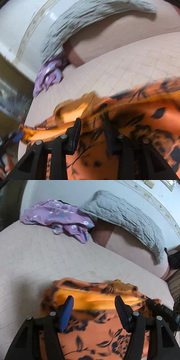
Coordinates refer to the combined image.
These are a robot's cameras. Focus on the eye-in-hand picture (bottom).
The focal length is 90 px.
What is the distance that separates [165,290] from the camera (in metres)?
0.512

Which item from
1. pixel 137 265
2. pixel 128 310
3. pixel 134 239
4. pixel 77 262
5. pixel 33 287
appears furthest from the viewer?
pixel 137 265

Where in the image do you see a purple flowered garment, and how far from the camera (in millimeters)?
(57, 219), 319 millimeters

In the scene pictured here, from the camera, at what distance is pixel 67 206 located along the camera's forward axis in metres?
0.351

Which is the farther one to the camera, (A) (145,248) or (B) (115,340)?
(A) (145,248)

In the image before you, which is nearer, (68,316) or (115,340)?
(68,316)

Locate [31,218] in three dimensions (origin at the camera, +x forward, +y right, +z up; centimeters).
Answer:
(30.4, -30.9, 27.5)

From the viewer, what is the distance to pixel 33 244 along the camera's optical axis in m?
0.265

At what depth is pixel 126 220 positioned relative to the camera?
34.6cm

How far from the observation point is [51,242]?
31.0cm

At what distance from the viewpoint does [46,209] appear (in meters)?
0.339

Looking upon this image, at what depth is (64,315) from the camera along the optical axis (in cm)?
7.6

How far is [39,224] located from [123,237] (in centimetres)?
49.1

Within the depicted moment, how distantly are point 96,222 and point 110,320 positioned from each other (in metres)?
0.516

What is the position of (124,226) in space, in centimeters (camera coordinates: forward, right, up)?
(36.8, 17.4, 22.8)

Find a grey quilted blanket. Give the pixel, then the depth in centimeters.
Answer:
(124, 216), 33.3 centimeters

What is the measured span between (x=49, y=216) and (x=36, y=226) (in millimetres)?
85

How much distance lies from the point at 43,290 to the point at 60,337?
0.412 feet

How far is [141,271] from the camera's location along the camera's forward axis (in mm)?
503
